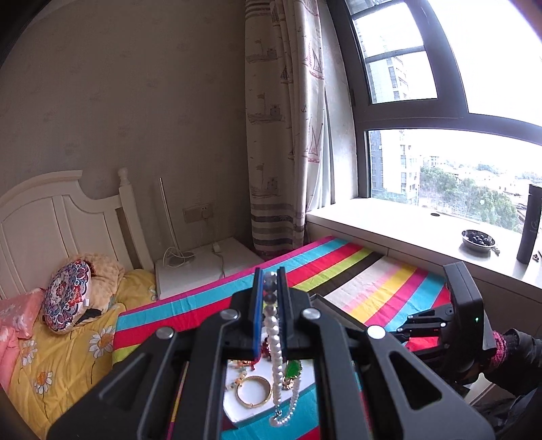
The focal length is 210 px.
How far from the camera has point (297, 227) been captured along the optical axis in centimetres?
90.0

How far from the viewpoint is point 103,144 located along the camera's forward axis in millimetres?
800

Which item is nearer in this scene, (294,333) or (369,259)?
(294,333)

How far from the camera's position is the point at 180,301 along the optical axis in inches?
20.34

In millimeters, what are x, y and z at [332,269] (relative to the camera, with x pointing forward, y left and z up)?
(592, -186, -139)

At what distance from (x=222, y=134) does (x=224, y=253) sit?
27.46 inches

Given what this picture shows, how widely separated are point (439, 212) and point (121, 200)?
156.6 centimetres

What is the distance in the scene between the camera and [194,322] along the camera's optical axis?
437mm

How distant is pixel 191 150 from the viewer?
1.085 meters

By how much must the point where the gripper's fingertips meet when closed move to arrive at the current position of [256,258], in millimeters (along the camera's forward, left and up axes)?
(905, 66, -141)

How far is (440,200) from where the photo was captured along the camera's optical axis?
74.1 centimetres

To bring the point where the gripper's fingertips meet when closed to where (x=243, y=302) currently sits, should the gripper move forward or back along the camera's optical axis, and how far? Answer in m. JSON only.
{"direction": "back", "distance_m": 0.042}

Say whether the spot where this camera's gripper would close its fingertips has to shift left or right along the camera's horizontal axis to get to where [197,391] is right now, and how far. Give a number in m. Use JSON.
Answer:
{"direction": "left", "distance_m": 0.019}

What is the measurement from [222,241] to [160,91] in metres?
0.993

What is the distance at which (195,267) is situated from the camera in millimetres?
982

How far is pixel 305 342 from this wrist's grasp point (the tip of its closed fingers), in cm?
6.6

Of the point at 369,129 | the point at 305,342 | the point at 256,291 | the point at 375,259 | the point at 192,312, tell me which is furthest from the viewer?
the point at 369,129

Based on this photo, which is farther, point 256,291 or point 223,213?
point 223,213

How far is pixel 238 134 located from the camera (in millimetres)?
1200

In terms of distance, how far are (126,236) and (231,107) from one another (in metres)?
0.977

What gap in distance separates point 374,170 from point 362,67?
590 millimetres

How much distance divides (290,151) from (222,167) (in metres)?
0.480

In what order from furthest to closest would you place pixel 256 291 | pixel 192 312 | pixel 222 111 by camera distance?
pixel 222 111
pixel 192 312
pixel 256 291

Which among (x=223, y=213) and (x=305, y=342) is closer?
(x=305, y=342)

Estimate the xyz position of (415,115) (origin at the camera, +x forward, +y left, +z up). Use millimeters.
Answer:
(677, -655, 486)

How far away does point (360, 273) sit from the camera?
553mm

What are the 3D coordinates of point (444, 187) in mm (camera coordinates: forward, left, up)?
(706, -810, 166)
